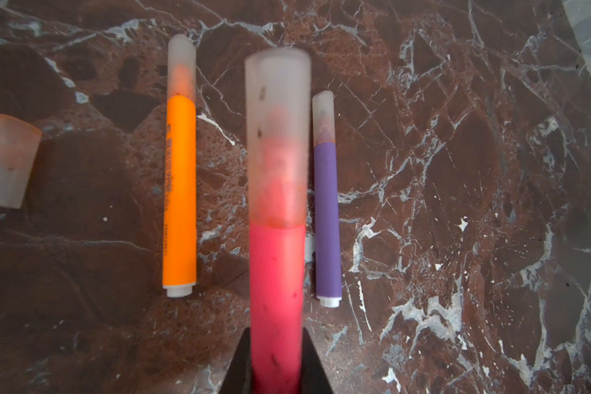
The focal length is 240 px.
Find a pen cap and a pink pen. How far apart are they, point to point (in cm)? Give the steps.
Pen cap: pixel (179, 47), depth ≈ 13.4 cm
Pink pen: pixel (272, 363), depth ≈ 6.2 cm
Difference across the image ≈ 13.6 cm
Depth difference = 13.4 − 6.2 = 7.2 cm
Distance = √(difference across the image² + depth difference²) = √(13.6² + 7.2²) = 15.4 cm
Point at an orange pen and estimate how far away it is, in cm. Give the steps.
Pixel: (179, 232)
Opposite edges: (179, 297), (183, 35)
Size in the image = √((183 − 179)² + (297 − 35)²) = 262 px
Real size ≈ 13.5 cm
Depth = focal length × real size / size in the image = 240 × 13.5 / 262 = 12.4 cm
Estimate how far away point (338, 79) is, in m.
0.188
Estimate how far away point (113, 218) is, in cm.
12.0
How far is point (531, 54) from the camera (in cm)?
31.2
